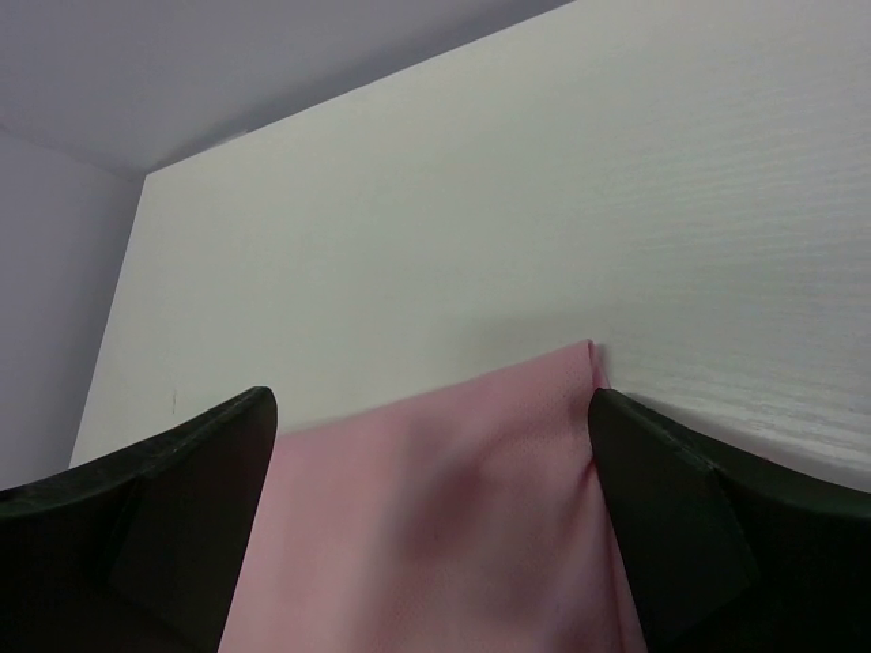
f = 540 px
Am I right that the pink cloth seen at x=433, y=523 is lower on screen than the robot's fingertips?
yes
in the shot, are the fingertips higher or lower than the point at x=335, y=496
higher
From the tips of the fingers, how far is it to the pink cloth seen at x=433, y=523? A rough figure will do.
0.04 m
